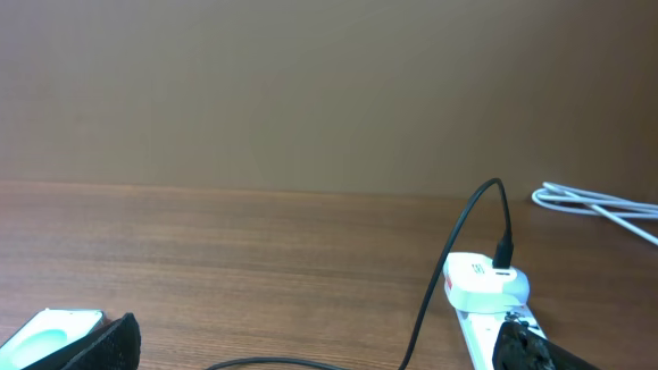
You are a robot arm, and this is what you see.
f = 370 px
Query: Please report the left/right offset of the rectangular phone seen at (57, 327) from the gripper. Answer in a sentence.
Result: The side offset from the fingertips to the rectangular phone seen at (57, 327) works out to 0.242 meters left.
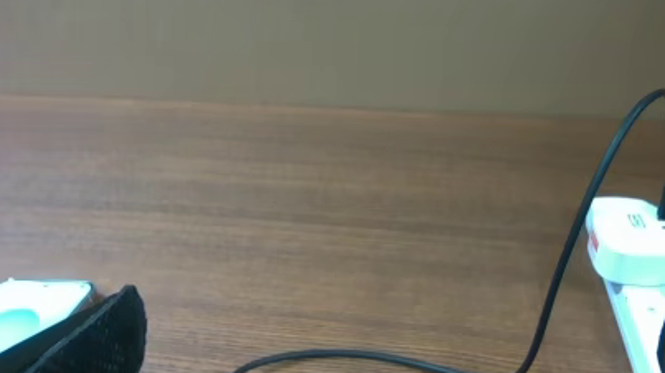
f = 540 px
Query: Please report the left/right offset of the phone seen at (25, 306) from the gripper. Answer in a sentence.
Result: The side offset from the fingertips to the phone seen at (25, 306) works out to 0.242 meters left.
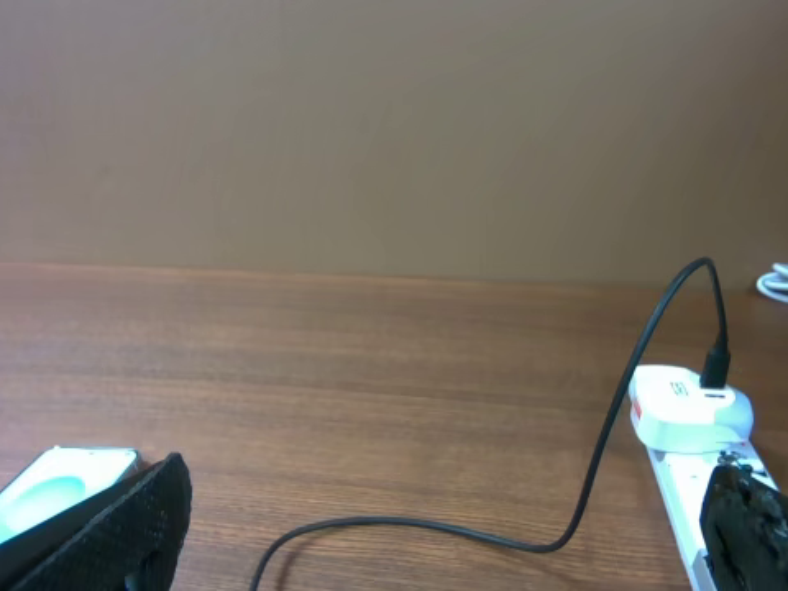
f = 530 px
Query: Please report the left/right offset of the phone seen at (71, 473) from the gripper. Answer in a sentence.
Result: The side offset from the fingertips to the phone seen at (71, 473) works out to 0.242 meters left.
